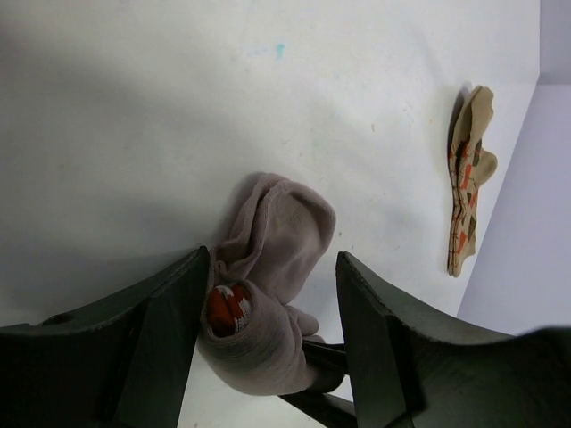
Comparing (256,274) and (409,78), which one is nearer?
(256,274)

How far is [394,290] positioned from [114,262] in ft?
0.311

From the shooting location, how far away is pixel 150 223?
0.129m

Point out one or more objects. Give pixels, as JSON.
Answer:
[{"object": "grey-brown sock", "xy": [268, 295]}]

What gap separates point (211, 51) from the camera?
12.8cm

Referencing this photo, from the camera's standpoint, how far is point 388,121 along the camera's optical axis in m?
0.251

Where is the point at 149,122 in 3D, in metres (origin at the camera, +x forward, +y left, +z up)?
(0.118, 0.046, 0.032)

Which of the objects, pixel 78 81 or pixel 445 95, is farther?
pixel 445 95

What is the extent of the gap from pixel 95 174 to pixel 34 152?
0.057ft

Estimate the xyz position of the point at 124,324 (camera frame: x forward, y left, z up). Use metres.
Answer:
(0.075, 0.035, -0.023)

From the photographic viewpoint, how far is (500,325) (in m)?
0.701

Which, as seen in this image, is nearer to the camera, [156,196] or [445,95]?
[156,196]

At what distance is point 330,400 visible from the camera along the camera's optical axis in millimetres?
164

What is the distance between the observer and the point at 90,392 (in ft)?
0.212

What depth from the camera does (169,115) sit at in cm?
12.3

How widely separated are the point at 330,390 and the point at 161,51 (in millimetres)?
168

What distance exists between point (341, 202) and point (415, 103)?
0.376 feet

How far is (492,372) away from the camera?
0.043 metres
